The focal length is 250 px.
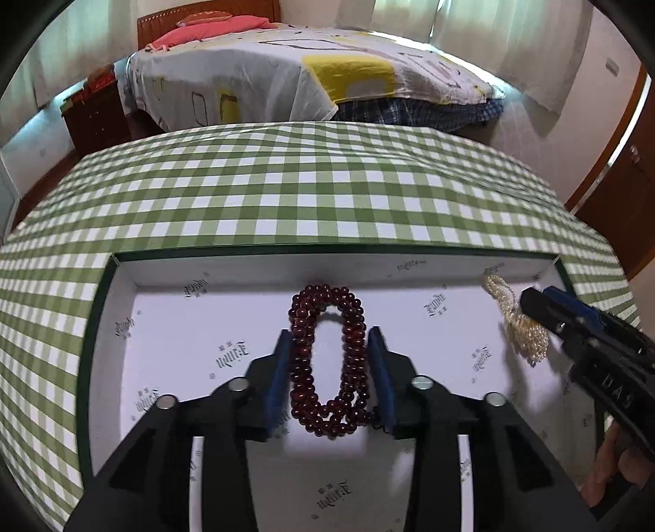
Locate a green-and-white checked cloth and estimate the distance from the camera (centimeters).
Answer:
(312, 193), 19.3 centimeters

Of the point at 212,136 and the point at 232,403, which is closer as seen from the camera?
the point at 232,403

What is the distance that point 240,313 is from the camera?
0.436 feet

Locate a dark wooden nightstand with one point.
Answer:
(94, 118)

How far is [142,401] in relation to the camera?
96 millimetres

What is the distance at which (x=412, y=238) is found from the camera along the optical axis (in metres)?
0.181

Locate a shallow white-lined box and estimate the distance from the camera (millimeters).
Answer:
(328, 261), 130 millimeters

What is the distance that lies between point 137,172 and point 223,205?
0.445 ft

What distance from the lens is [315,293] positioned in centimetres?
13.8

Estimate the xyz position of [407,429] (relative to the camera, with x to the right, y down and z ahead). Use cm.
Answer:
(2.3, 4.6, 6.1)

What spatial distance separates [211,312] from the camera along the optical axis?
131 millimetres

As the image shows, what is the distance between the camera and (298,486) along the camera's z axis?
0.088 m

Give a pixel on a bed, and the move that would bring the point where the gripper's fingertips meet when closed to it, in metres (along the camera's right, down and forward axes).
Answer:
(312, 73), offset (-0.027, -0.323, 0.144)

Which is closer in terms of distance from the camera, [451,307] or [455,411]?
[455,411]

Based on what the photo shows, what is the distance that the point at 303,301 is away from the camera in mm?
134

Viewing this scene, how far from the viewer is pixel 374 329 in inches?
4.86

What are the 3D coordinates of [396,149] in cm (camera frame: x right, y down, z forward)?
(8.1, -15.2, 27.3)

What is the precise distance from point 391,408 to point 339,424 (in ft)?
0.166

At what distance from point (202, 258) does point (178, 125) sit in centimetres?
91.1

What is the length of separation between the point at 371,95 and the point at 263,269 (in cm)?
42.7
